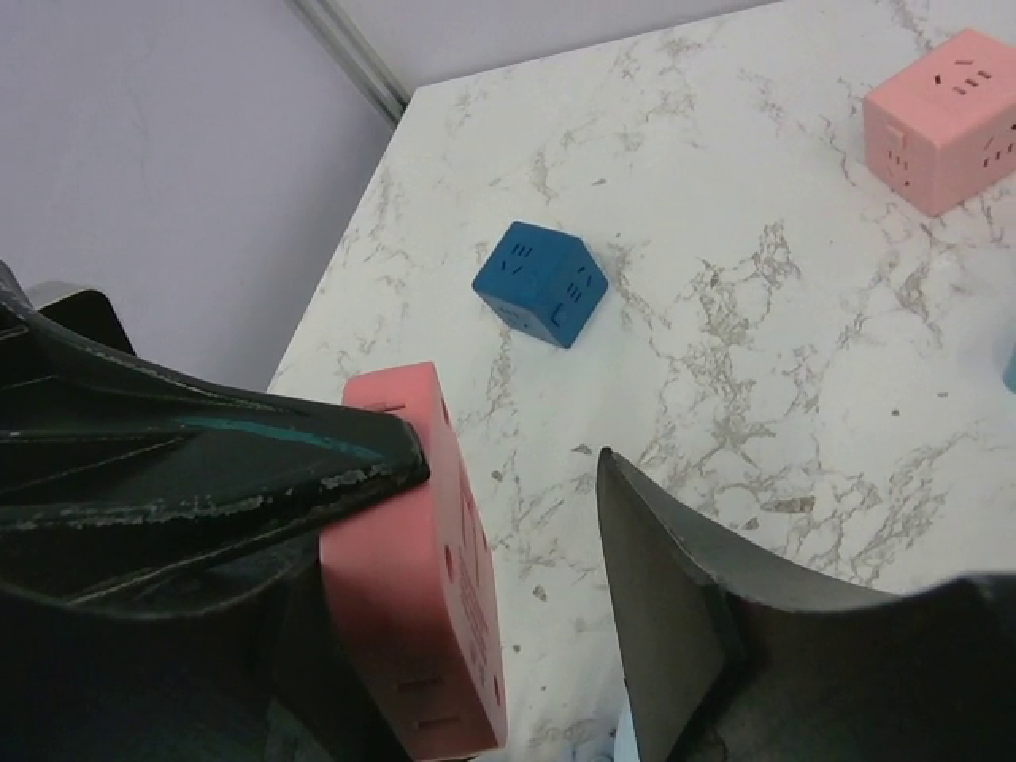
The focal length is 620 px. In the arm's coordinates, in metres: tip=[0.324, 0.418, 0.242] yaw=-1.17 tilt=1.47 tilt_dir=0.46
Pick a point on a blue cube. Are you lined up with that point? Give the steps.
Blue cube: at (542, 281)
Going straight down, the gripper lands at: (497, 469)
Offset right in the picture ≈ -0.058 m (as if seen from straight overhead; perspective puts the point's pixel right of the landing spot)
Offset up in the picture ≈ 0.210 m
Picture right, in the arm's axes = (cos(yaw), sin(yaw)) = (cos(-1.17), sin(-1.17)) = (0.390, -0.921)
Picture up, in the arm's axes = (-sin(yaw), cos(yaw)) = (0.921, 0.390)
Move = offset right × picture right + offset up × picture up = -0.058 × (0.390, -0.921) + 0.210 × (0.921, 0.390) = (0.171, 0.135) m
New position = tip + move = (0.324, 0.418) + (0.171, 0.135) = (0.495, 0.553) m
Length of the move = √(0.171² + 0.135²) = 0.218 m
Lined up (within 0.02 m)? 0.218 ≥ 0.02, so no
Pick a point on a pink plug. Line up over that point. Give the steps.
Pink plug: at (940, 123)
Going straight down, the gripper lands at: (497, 469)
Offset right in the picture ≈ 0.169 m
Offset up in the picture ≈ 0.214 m
Picture right, in the arm's axes = (cos(yaw), sin(yaw)) = (cos(-1.17), sin(-1.17)) = (0.390, -0.921)
Picture up, in the arm's axes = (-sin(yaw), cos(yaw)) = (0.921, 0.390)
Move = offset right × picture right + offset up × picture up = 0.169 × (0.390, -0.921) + 0.214 × (0.921, 0.390) = (0.263, -0.072) m
New position = tip + move = (0.324, 0.418) + (0.263, -0.072) = (0.587, 0.346) m
Length of the move = √(0.263² + (-0.072)²) = 0.273 m
Lined up to begin with (within 0.02 m)? 0.273 ≥ 0.02, so no
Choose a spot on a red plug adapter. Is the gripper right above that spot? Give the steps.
Red plug adapter: at (407, 567)
Going straight down, the gripper lands at: (497, 469)
Offset right in the picture ≈ 0.014 m (as if seen from straight overhead; perspective puts the point's pixel left of the landing spot)
Offset up in the picture ≈ -0.039 m
Picture right, in the arm's axes = (cos(yaw), sin(yaw)) = (cos(-1.17), sin(-1.17)) = (0.390, -0.921)
Picture up, in the arm's axes = (-sin(yaw), cos(yaw)) = (0.921, 0.390)
Move = offset right × picture right + offset up × picture up = 0.014 × (0.390, -0.921) + (-0.039) × (0.921, 0.390) = (-0.030, -0.028) m
New position = tip + move = (0.324, 0.418) + (-0.030, -0.028) = (0.294, 0.390) m
Length of the move = √((-0.030)² + (-0.028)²) = 0.041 m
Lined up (within 0.02 m)? 0.041 ≥ 0.02, so no
